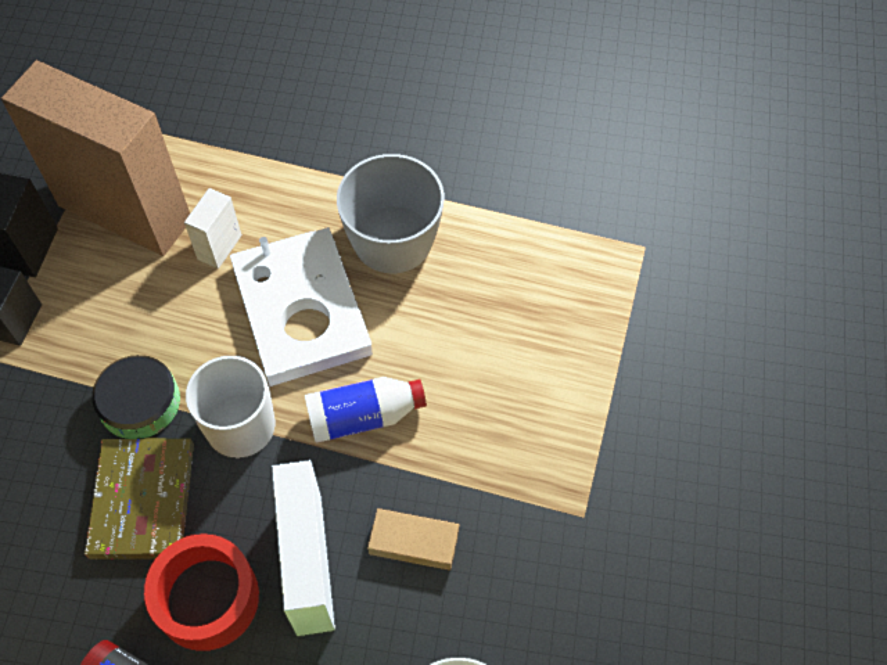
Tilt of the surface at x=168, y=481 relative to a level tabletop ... 0°
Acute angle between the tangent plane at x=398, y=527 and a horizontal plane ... 0°
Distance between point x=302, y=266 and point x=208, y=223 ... 112 mm
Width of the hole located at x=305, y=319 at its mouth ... 54 mm
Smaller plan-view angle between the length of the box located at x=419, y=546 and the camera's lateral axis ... 11°
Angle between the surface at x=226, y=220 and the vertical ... 0°
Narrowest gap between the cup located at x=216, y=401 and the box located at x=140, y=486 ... 14 mm
